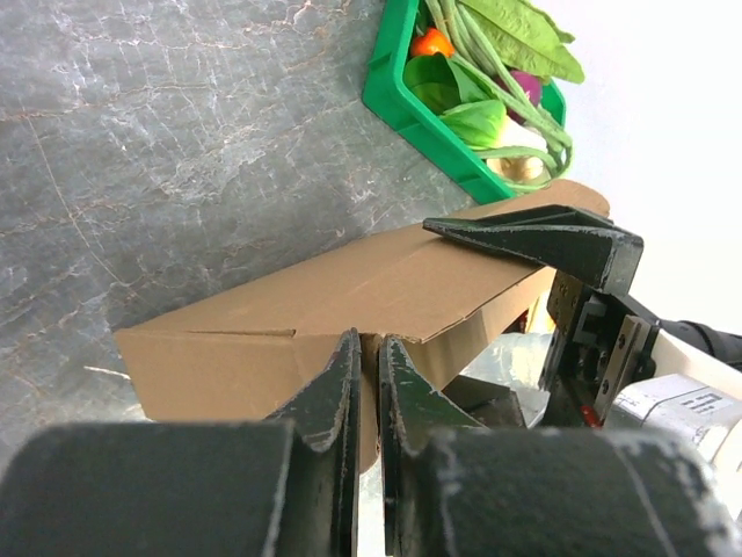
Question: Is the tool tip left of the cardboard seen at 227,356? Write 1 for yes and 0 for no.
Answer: 0

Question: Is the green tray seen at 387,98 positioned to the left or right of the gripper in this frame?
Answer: I'm going with right.

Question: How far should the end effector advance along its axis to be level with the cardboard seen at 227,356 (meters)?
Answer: 0.025 m along the approach axis.

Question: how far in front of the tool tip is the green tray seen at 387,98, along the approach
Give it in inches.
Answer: Roughly 13.9 in.

